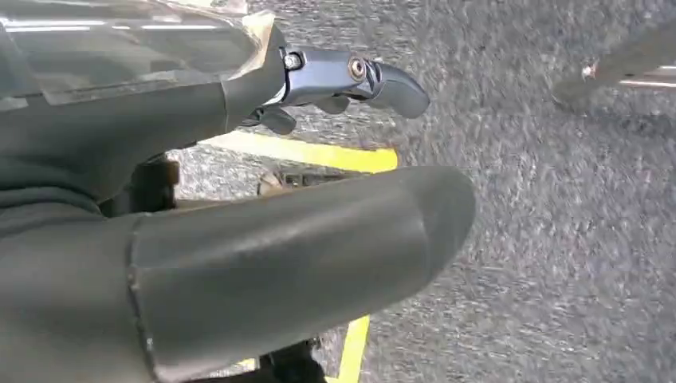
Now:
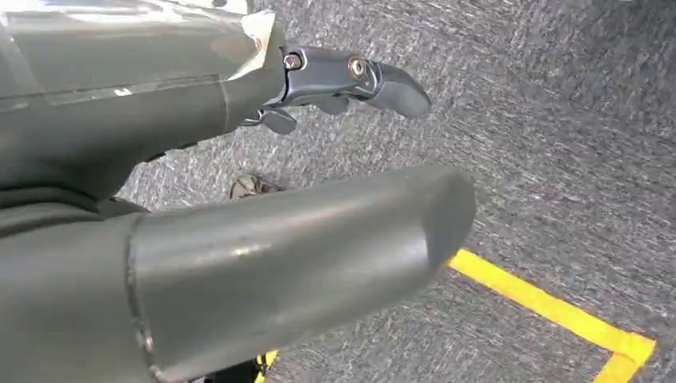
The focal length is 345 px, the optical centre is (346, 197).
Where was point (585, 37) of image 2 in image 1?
out of view
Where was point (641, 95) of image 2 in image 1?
out of view
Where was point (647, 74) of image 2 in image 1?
out of view
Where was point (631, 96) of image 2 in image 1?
out of view
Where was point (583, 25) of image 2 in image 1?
out of view
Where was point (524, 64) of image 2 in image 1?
out of view
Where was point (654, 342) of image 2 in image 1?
out of view
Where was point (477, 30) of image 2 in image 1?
out of view
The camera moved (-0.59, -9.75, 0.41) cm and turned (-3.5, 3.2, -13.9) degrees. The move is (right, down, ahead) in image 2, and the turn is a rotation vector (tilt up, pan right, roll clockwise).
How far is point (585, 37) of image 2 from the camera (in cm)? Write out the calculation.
Same point in image 1: out of view, so can't triangulate
Depth: about 45.3 cm
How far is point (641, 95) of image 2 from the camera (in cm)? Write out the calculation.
Same point in image 1: out of view, so can't triangulate
Depth: about 45.2 cm
